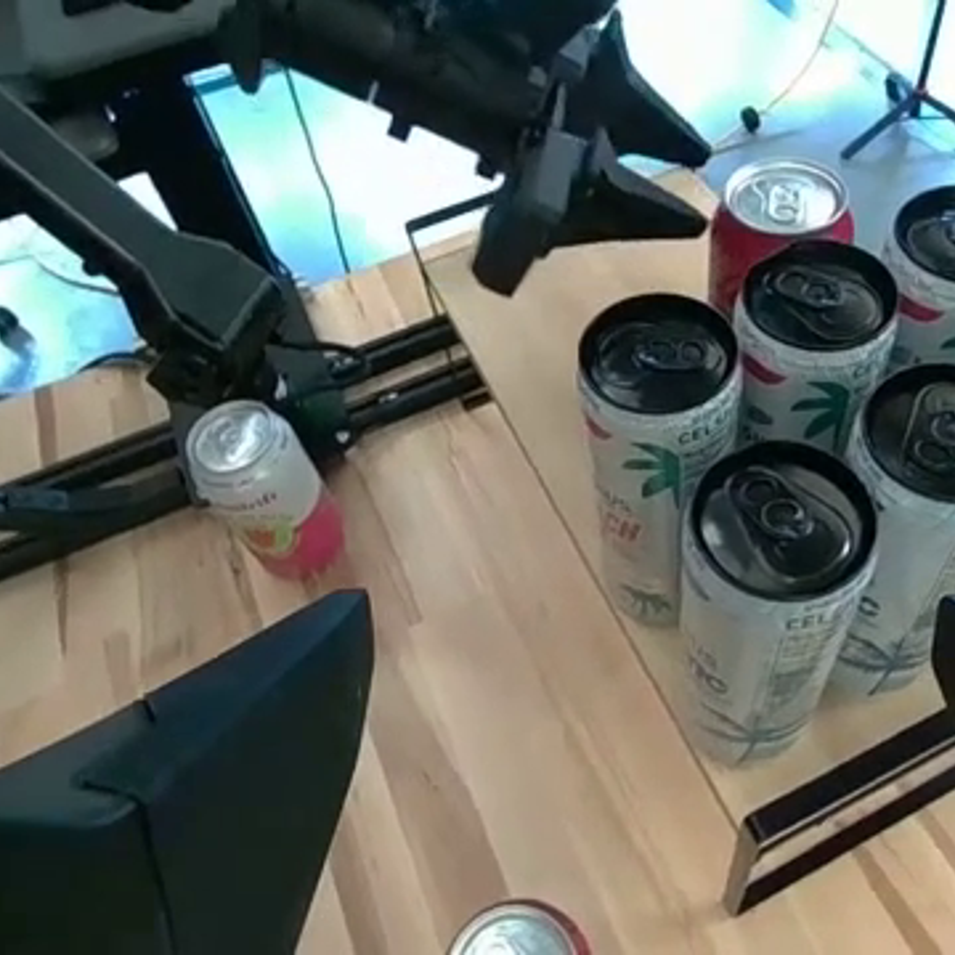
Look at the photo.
Is the pixel column number of the red can at x=786, y=197 higher than that of the image's centre column? yes
Which direction, right or left, would a camera pan that heads away from the tall silver printed beverage can at x=659, y=346? left
